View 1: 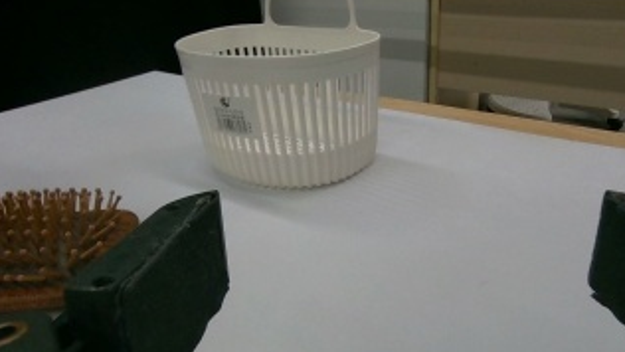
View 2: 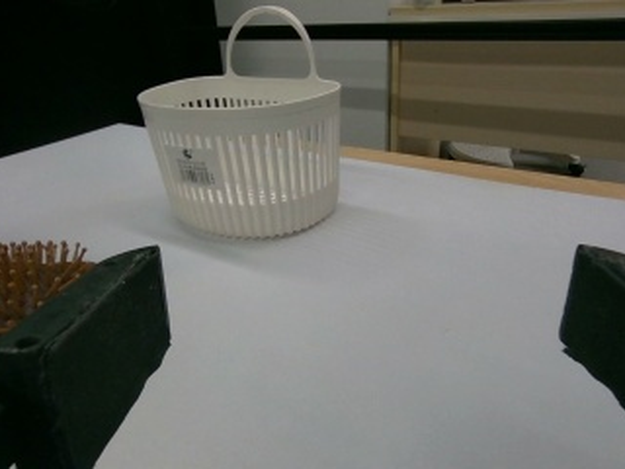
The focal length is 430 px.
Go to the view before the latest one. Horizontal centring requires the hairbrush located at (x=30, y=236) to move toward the right.
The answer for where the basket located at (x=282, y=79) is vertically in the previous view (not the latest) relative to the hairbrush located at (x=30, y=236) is up.
